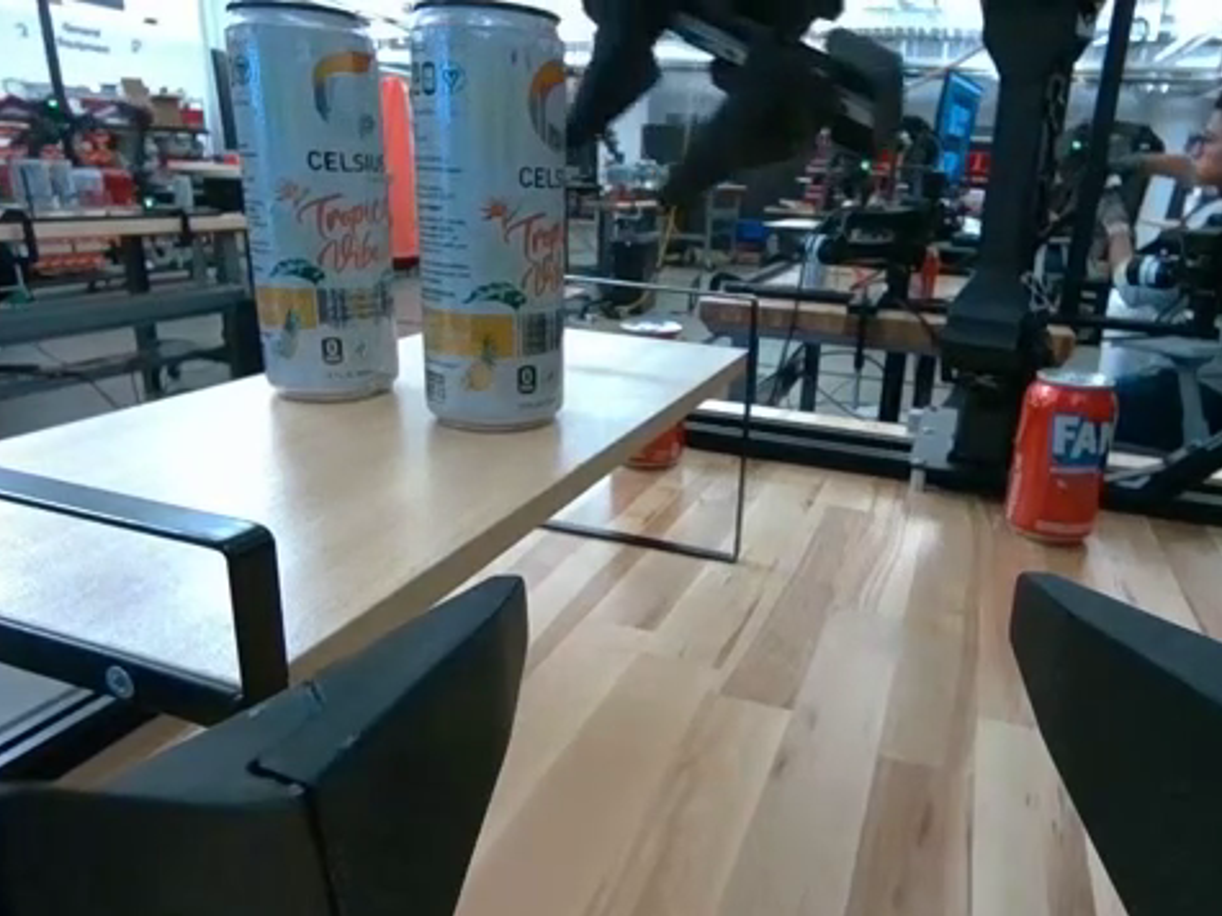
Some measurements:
Input: I need the width of the red can at x=1066, y=428.
Output: 66 mm
Input: Tell me the distance from the viewpoint to the red can at x=1066, y=428.
Output: 611 mm
Input: Give me the longest visible dimension of the red can at x=1066, y=428.
Output: 126 mm
